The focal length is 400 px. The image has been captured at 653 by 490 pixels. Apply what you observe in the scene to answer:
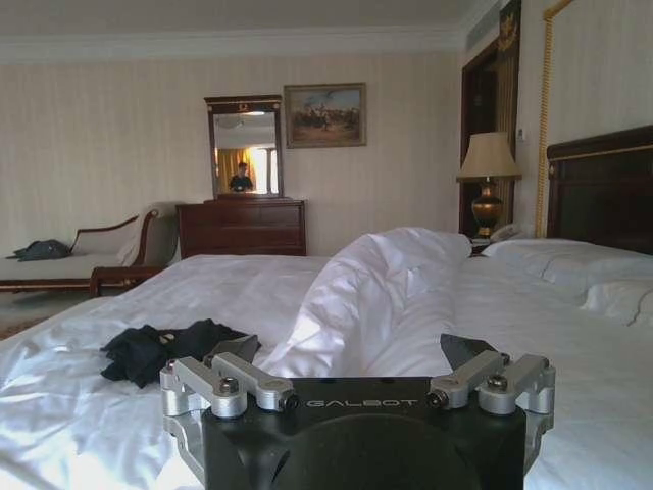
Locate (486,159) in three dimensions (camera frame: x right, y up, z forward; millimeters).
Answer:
(1038, 602, 2641)

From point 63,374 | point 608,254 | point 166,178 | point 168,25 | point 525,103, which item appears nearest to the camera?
point 63,374

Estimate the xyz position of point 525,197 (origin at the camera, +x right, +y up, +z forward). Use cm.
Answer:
(131.7, 35.7, 267.1)

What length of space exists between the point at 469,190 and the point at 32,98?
4333 millimetres

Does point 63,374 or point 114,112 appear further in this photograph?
point 114,112

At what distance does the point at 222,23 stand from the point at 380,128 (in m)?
1.70

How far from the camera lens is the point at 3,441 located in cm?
61.3

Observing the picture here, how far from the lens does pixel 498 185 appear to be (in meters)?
3.04

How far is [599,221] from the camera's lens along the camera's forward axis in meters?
1.90

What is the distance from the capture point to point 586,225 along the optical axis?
1998 millimetres

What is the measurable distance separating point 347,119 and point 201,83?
57.11 inches

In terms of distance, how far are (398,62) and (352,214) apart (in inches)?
59.72

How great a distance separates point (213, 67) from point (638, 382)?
13.219 ft

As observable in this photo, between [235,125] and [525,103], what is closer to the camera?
[525,103]

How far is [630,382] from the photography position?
2.617 feet

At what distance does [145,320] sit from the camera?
1131mm

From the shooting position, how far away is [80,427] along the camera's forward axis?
0.65m

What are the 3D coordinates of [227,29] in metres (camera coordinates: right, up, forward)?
(-0.937, 2.041, 3.665)

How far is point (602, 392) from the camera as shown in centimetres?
76.8

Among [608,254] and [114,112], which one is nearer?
[608,254]

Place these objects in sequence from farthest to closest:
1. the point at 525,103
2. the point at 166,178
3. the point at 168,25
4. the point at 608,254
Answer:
1. the point at 166,178
2. the point at 168,25
3. the point at 525,103
4. the point at 608,254

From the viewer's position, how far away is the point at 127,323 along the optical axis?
1.10 m

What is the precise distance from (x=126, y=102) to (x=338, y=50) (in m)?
2.12
